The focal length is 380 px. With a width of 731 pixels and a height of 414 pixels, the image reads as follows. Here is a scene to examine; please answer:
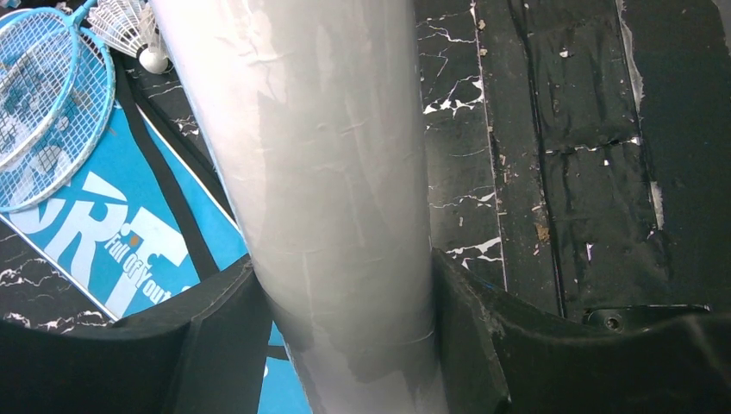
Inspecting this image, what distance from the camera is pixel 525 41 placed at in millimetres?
297

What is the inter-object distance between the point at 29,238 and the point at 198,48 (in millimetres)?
483

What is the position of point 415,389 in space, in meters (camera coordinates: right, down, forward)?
(0.018, 0.057, 0.119)

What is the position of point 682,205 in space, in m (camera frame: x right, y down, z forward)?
(0.212, -0.004, 0.241)

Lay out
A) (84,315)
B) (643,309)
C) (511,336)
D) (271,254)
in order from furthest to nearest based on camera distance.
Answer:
1. (84,315)
2. (643,309)
3. (271,254)
4. (511,336)

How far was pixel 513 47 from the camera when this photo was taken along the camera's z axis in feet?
0.984

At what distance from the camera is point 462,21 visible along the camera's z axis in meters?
0.312

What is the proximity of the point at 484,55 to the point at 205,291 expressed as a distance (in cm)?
29.6

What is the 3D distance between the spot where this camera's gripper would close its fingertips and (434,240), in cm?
15.2

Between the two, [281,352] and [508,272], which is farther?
[281,352]

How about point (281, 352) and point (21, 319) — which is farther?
point (21, 319)

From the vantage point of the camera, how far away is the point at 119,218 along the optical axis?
0.380m

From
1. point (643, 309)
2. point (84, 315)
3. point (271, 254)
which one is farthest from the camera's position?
point (84, 315)

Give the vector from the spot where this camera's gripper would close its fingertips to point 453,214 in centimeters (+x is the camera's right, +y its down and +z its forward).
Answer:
(7.5, -1.5, 13.8)

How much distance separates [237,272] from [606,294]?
0.816 feet

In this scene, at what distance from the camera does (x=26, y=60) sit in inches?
18.17

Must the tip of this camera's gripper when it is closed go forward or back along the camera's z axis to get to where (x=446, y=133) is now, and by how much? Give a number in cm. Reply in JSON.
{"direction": "forward", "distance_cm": 15.0}

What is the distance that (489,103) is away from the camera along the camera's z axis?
0.978ft

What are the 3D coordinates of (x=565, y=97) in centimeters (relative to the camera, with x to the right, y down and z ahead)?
(15.6, -8.5, 28.0)

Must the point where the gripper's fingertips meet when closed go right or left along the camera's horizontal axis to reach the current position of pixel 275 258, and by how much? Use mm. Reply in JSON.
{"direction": "left", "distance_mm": 19}

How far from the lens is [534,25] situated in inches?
11.65

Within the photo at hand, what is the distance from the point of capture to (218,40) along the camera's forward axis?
2.79 inches

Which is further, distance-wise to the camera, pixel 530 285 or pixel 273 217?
pixel 530 285

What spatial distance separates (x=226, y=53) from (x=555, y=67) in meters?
0.290

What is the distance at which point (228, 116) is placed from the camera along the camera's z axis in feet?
0.258

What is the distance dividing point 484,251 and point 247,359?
21.0cm
